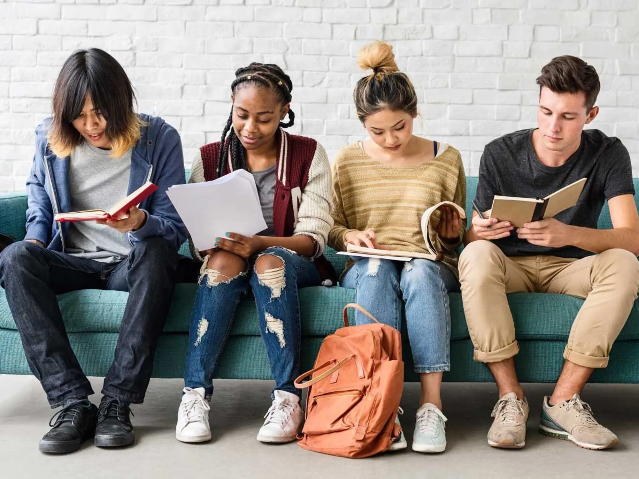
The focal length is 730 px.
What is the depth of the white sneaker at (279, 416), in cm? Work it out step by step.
Edge pixels: (293, 393), (274, 443)
Real span across the view ≈ 14.0 cm
Span in pixels = √((293 - 274)² + (443 - 393)²) = 53 px
Depth = focal length · real span / span in pixels = 730 · 14.0 / 53 = 192.8 cm
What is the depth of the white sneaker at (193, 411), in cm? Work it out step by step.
Edge pixels: (193, 388), (193, 443)
Real span across the view ≈ 14.3 cm
Span in pixels = 443 - 388 = 55 px
Depth = focal length · real span / span in pixels = 730 · 14.3 / 55 = 189.8 cm
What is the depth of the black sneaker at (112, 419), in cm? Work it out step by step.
Edge pixels: (108, 396), (108, 448)
Real span across the view ≈ 13.3 cm
Span in pixels = 448 - 396 = 52 px
Depth = focal length · real span / span in pixels = 730 · 13.3 / 52 = 186.7 cm
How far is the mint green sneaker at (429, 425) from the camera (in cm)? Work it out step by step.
Edge pixels: (429, 402), (429, 453)
Real span across the view ≈ 12.7 cm
Span in pixels = 453 - 402 = 51 px
Depth = focal length · real span / span in pixels = 730 · 12.7 / 51 = 181.8 cm
